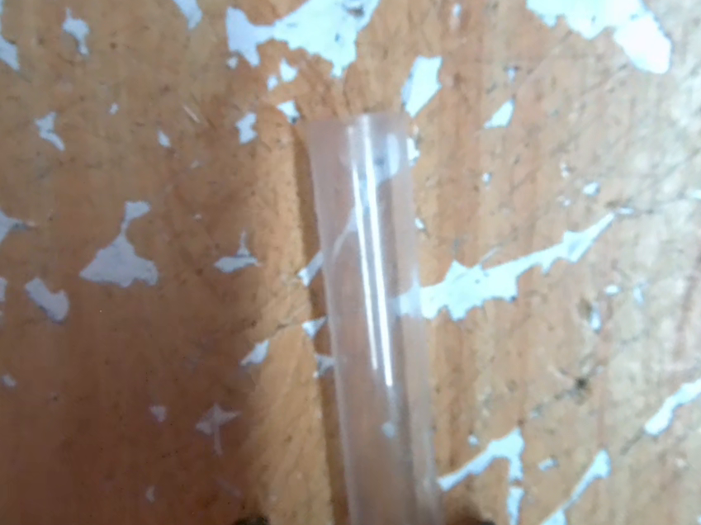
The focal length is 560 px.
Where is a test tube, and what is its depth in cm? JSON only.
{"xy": [360, 165], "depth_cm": 9.2}
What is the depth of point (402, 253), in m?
0.092
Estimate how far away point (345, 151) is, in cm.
9.2
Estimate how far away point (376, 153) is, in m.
0.091
